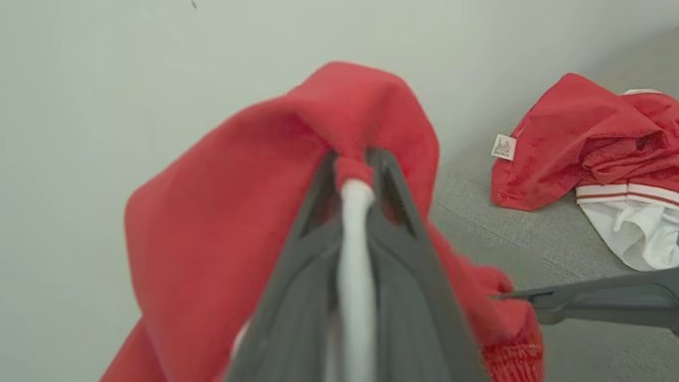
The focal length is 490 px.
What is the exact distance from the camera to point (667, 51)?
0.823m

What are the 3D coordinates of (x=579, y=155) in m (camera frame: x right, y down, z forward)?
(0.251, -0.037, 0.499)

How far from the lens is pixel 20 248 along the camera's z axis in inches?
20.24

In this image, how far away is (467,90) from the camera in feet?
2.715

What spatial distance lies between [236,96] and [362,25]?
0.677ft

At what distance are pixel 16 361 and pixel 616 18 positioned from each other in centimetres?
121.6

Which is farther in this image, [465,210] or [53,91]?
[465,210]

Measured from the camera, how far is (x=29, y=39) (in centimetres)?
45.2

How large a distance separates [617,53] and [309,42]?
816mm

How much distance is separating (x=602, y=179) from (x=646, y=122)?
2.78 inches

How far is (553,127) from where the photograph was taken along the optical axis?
53.3 cm

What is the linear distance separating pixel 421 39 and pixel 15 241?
585 mm

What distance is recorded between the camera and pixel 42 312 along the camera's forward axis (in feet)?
1.807

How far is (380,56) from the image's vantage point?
2.268ft

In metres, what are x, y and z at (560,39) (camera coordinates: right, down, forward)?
(0.440, -0.299, 0.930)

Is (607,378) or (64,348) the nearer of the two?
(607,378)

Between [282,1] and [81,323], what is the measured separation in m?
0.447

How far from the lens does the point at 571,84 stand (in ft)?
1.813

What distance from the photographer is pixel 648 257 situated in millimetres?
439

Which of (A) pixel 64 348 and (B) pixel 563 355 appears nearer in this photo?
(B) pixel 563 355

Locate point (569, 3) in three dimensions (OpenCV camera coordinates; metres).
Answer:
(0.452, -0.366, 0.909)
